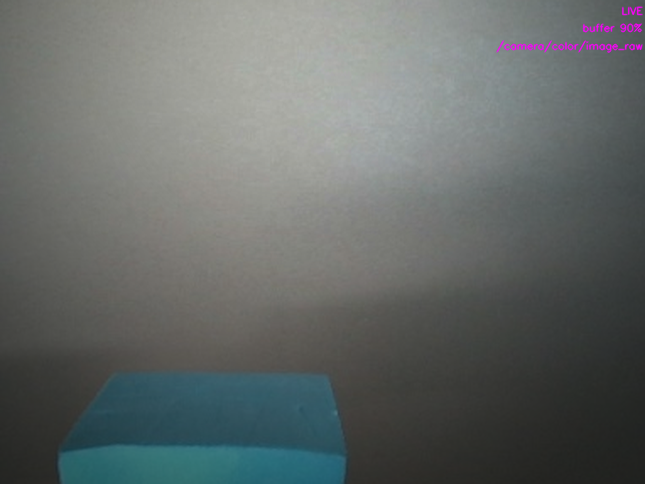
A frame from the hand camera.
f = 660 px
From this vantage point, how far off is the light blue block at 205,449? 12.9 cm
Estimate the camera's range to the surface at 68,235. 32.4 cm
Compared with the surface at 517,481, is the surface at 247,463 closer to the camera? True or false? True
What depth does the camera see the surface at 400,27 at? 35.9 cm
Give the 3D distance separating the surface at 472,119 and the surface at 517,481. 21.3 cm
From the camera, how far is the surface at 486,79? 37.2 cm
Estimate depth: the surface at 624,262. 40.0 cm
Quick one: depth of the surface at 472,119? 37.2 cm
